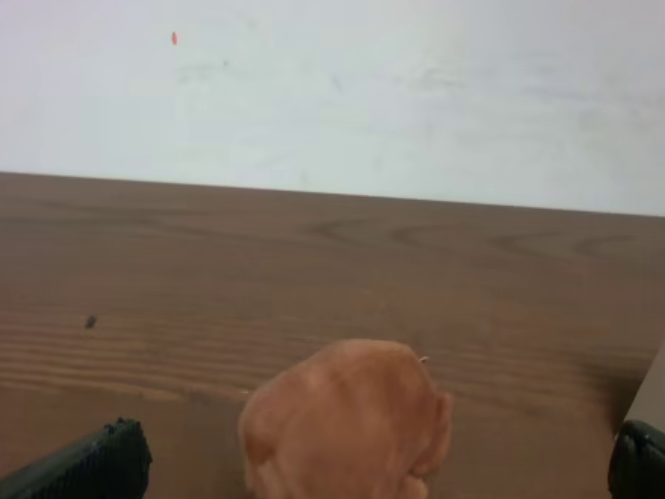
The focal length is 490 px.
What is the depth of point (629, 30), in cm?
50.1
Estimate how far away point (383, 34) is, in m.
0.51
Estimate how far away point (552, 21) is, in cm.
49.7
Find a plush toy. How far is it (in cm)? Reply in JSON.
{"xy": [343, 424], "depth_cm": 21.4}
